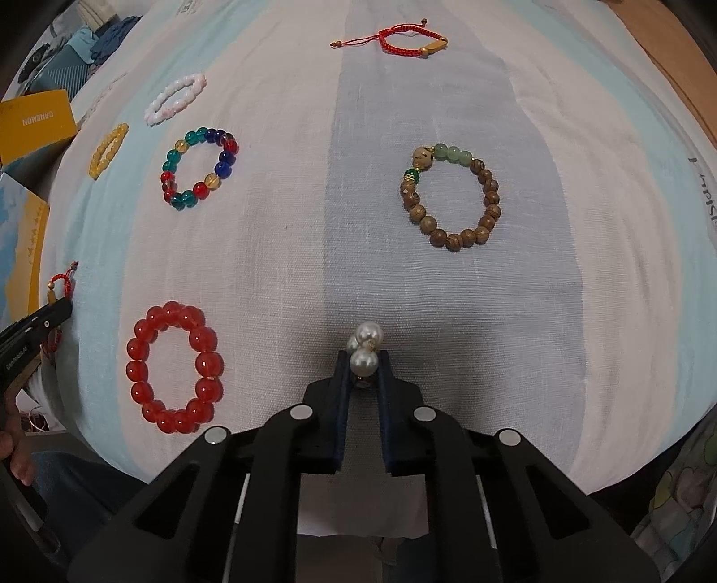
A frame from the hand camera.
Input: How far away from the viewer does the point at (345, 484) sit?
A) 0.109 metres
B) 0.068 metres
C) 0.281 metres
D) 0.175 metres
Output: A)
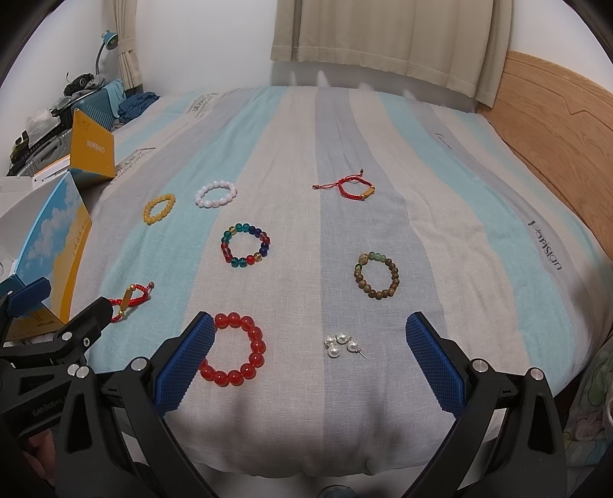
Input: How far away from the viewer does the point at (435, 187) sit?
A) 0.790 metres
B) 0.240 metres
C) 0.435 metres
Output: C)
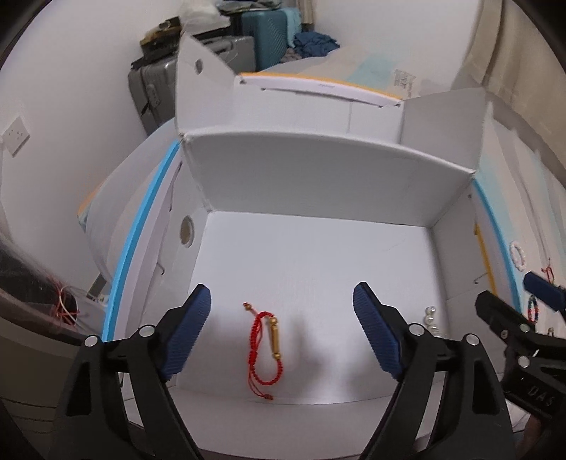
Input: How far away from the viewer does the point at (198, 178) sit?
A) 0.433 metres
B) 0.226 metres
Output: B)
